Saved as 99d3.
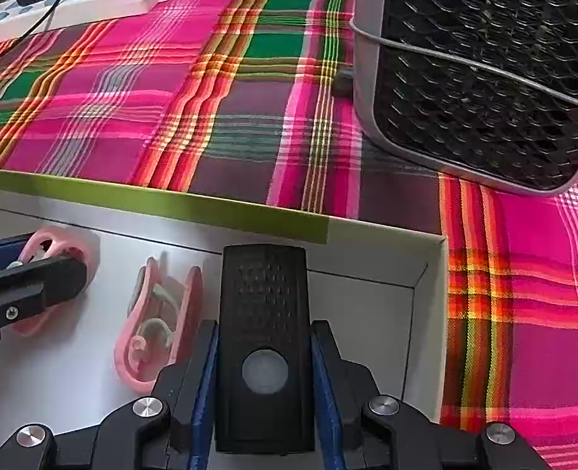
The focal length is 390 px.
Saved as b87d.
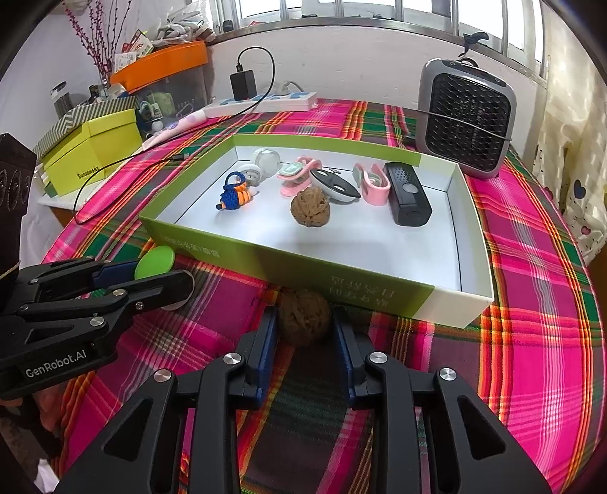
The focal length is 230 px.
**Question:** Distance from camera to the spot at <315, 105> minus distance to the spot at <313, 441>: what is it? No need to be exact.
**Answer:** Approximately 12 inches

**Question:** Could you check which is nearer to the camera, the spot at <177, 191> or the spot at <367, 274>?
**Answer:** The spot at <367, 274>

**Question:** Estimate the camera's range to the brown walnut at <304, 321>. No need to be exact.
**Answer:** Approximately 4 inches

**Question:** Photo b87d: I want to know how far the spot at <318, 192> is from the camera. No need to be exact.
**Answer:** Approximately 6 inches

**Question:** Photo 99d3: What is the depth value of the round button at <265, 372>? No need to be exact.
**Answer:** Approximately 4 inches

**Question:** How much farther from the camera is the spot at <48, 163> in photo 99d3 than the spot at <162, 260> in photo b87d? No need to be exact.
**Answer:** 2 inches

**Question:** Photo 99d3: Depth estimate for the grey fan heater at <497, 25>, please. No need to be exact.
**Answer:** Approximately 4 inches

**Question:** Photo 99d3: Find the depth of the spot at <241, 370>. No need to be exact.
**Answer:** Approximately 4 inches

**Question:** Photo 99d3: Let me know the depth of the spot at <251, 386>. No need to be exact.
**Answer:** Approximately 4 inches

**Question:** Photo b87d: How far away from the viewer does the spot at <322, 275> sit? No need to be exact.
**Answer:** Approximately 5 inches

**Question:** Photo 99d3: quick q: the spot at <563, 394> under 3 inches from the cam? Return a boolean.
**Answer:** False

